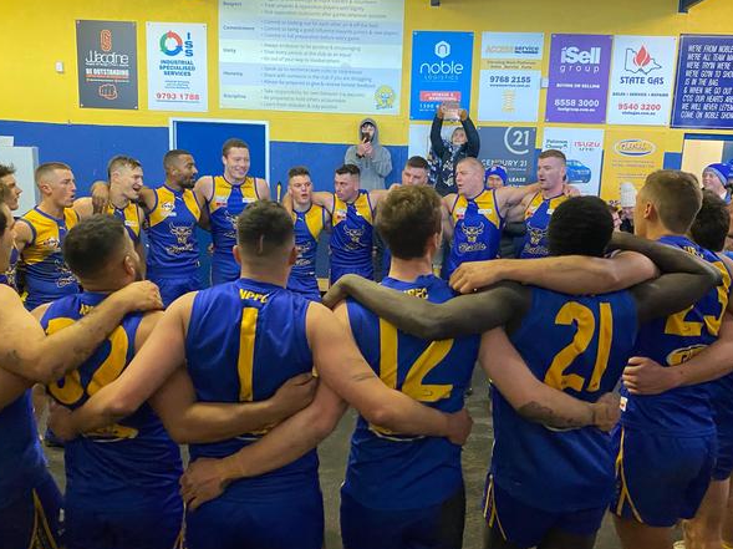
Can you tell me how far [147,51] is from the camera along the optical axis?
715cm

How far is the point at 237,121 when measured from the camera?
23.9 feet

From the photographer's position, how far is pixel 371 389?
1.69 meters

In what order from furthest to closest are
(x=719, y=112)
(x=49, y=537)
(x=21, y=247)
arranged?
1. (x=719, y=112)
2. (x=21, y=247)
3. (x=49, y=537)

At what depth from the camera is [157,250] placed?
5572mm

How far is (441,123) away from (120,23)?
402 cm

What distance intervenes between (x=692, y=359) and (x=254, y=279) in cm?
159

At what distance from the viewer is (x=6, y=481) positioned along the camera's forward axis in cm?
185

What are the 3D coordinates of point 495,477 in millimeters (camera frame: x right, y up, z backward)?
(437, -686, -2014)

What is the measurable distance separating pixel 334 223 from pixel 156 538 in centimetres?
408

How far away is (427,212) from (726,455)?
5.57 ft

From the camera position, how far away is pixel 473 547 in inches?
119

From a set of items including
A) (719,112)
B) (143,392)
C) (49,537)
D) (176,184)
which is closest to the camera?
(143,392)

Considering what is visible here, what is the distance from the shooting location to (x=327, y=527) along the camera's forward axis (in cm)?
315

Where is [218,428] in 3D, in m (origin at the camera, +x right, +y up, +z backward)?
(-0.42, -0.44, -1.71)

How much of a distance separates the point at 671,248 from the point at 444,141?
532 centimetres

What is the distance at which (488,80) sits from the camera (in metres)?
7.15

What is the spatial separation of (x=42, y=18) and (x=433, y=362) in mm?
7579

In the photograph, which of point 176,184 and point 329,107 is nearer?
point 176,184

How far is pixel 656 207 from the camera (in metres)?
2.23

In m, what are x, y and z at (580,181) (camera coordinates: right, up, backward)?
(2.64, 1.15, -7.35)

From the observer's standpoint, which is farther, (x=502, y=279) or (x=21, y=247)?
(x=21, y=247)

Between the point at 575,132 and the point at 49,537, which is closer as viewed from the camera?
the point at 49,537
